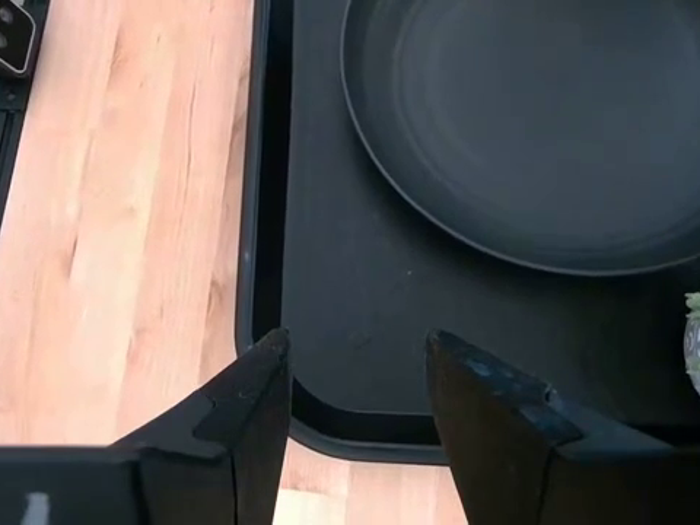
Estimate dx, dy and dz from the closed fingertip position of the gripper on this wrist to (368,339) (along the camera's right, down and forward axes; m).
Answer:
(0.006, 0.023, 0.154)

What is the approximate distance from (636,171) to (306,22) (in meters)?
0.215

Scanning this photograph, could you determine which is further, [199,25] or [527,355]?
[199,25]

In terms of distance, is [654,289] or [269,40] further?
[269,40]

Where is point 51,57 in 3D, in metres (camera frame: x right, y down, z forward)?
(-0.207, -0.142, 0.313)

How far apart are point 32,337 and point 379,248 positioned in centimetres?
21.9

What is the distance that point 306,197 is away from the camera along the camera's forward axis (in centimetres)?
28.1

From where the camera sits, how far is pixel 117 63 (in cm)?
30.9

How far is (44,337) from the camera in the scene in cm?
27.7

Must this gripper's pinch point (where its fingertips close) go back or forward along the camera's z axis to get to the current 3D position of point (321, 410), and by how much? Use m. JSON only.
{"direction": "forward", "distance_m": 0.146}

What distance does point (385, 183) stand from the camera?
0.280 metres

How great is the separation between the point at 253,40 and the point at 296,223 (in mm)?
117

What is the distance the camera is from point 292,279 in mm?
272

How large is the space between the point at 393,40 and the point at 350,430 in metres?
0.227

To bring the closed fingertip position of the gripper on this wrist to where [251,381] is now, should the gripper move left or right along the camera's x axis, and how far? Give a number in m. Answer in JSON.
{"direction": "left", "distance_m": 0.020}

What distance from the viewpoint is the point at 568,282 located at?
26.5cm

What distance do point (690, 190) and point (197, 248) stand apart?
0.277 metres

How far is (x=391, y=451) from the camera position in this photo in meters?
0.235

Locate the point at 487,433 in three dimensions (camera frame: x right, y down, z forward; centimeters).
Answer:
(2.3, 2.8, 7.9)

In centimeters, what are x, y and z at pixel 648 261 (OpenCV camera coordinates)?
(14.8, 0.0, 24.3)

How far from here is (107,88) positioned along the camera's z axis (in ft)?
1.003

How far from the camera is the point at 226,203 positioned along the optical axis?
28.5 cm

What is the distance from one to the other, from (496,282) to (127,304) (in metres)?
0.216

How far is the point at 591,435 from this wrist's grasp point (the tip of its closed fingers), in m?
0.054

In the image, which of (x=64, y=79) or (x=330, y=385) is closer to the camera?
(x=330, y=385)
